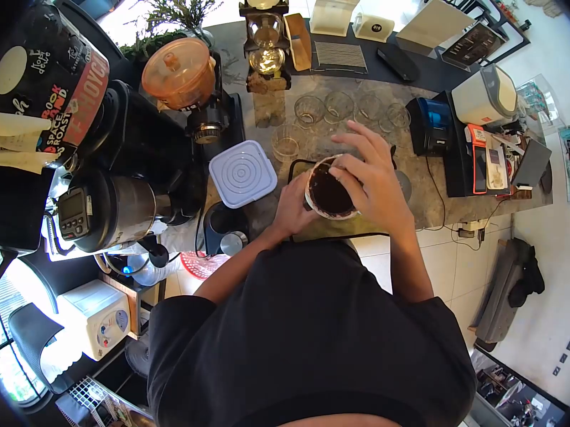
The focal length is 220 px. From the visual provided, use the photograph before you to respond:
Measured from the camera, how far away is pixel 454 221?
60.0 cm

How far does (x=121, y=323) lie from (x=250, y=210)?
1.16 metres

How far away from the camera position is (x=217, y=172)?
384 millimetres

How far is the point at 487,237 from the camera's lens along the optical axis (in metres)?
1.57

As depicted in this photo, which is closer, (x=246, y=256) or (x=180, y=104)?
(x=180, y=104)

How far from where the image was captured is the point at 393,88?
22.75 inches

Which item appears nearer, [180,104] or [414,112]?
[180,104]

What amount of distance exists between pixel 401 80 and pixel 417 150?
26.0cm

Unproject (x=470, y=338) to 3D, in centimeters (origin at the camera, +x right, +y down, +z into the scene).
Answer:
(237.2, 162.8, 169.2)

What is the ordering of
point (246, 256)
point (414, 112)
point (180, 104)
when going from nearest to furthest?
point (180, 104) → point (246, 256) → point (414, 112)

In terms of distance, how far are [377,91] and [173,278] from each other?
169.7cm

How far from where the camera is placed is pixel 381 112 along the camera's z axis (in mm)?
567

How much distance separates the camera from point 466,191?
50.7 centimetres

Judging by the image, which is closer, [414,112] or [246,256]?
[246,256]

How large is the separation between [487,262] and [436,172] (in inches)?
82.38

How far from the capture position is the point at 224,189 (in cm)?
38.7

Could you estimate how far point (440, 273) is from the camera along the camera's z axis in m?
1.61

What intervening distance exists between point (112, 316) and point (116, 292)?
0.528ft

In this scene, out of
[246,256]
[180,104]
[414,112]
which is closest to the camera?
[180,104]

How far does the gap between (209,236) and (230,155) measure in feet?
0.90

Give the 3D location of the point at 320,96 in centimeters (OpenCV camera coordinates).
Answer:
(10.0, -34.0, 56.7)

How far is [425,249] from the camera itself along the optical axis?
1589 millimetres

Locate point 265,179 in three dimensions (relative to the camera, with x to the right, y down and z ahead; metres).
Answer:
(-0.035, -0.061, 0.388)
